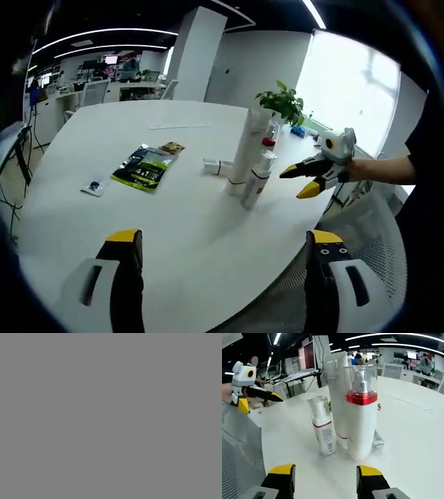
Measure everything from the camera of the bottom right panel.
What width must the gripper clear to close on the small pump bottle seen at (322,425)? Tell me briefly. 3.2 cm wide.
So how far is the red-collared bottle seen at (362,417) from the small pump bottle seen at (322,425)? Tell me briefly. 6.4 cm or so.
Which is closer to where the photo was taken from, the small pump bottle seen at (322,425) or the red-collared bottle seen at (362,417)? Tell me briefly. Looks like the red-collared bottle.
